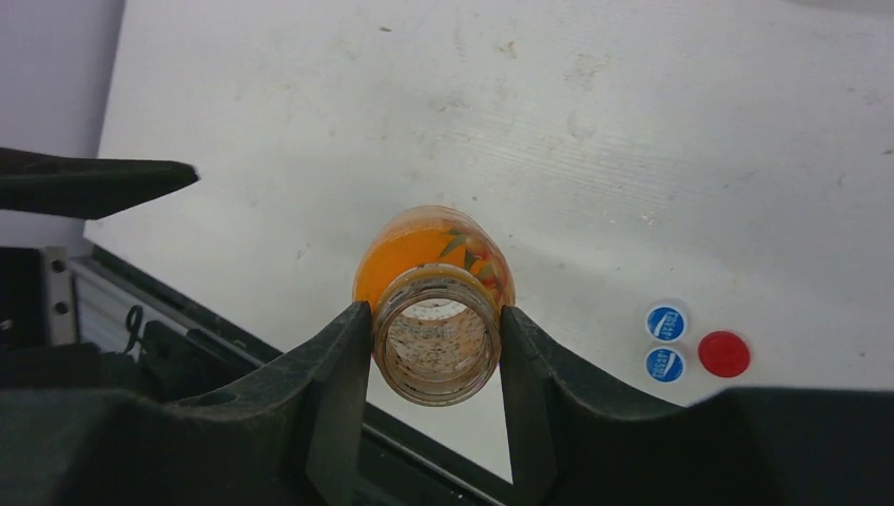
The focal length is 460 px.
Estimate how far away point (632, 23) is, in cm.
34.7
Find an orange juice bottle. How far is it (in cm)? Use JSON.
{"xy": [432, 281], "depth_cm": 14.4}
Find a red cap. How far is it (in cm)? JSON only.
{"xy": [724, 355], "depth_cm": 32.1}
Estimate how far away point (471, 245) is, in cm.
16.0
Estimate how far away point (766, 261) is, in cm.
31.8
